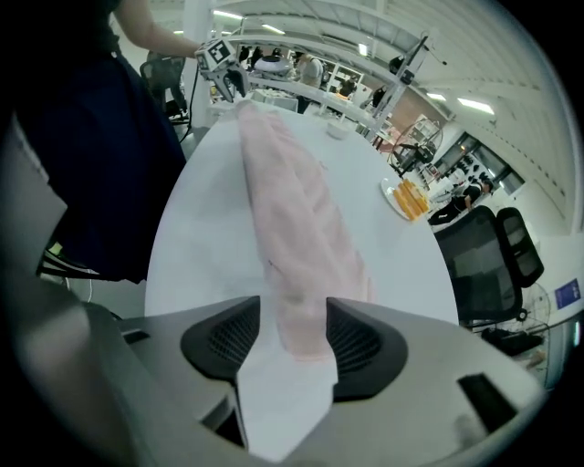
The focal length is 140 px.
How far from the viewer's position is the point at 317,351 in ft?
0.438

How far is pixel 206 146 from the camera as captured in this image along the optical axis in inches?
10.44

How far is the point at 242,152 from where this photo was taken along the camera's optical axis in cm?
27.6

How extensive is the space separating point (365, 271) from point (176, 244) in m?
0.287

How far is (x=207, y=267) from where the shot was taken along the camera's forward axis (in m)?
0.154

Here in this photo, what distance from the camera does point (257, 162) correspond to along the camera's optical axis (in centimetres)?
26.8

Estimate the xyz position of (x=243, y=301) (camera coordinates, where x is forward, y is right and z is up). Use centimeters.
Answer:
(9.4, -3.8, -5.6)

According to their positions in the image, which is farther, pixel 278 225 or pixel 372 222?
pixel 372 222

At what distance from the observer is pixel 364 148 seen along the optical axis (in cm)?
48.5

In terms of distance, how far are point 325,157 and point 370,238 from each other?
24.6 cm

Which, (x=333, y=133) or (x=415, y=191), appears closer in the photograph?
(x=415, y=191)

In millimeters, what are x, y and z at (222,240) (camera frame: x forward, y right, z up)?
(176, -97, -16)

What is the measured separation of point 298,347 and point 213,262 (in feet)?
0.486

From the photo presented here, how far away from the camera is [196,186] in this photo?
0.207 metres

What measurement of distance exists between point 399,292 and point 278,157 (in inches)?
14.57

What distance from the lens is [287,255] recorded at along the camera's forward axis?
18.7cm
